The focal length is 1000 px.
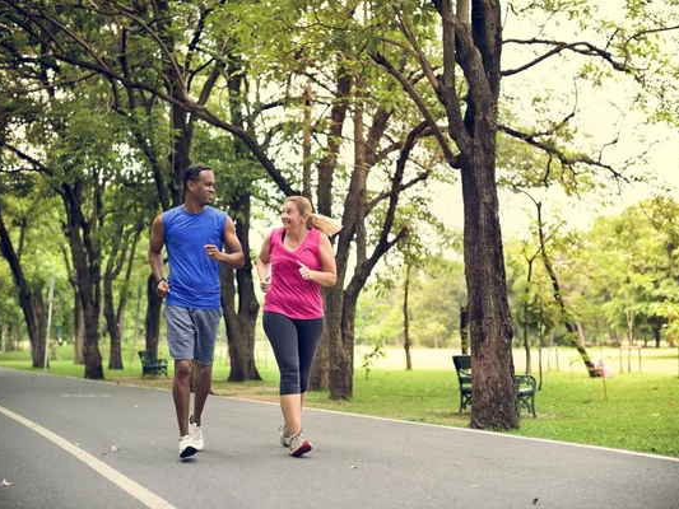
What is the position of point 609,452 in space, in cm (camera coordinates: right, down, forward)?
(225, 165, 837)

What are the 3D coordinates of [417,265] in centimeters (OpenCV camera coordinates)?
(232, 32, 2993)

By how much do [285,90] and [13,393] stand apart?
28.1ft

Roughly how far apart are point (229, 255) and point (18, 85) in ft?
56.7

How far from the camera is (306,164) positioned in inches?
831

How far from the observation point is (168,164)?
76.2 ft

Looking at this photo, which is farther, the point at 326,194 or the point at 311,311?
the point at 326,194

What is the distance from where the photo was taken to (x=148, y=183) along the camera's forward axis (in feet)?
88.1

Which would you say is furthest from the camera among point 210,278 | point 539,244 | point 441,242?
point 441,242

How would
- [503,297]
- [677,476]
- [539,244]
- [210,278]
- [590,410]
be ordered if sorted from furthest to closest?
[539,244]
[590,410]
[503,297]
[210,278]
[677,476]

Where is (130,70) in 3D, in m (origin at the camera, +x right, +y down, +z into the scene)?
(-4.39, -3.86, 21.03)

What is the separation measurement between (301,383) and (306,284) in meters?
0.82

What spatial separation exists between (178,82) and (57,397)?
6.50 meters

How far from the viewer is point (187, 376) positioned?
26.2 ft

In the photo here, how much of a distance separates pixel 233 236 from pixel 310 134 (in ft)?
43.1

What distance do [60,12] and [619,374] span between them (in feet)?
71.2

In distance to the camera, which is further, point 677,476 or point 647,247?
point 647,247

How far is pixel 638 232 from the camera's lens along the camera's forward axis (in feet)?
70.0

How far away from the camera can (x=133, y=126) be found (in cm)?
2274

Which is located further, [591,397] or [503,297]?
[591,397]

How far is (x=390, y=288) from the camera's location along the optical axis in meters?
32.1

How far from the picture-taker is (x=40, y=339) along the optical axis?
47174 millimetres

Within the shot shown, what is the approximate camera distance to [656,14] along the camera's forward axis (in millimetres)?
17627
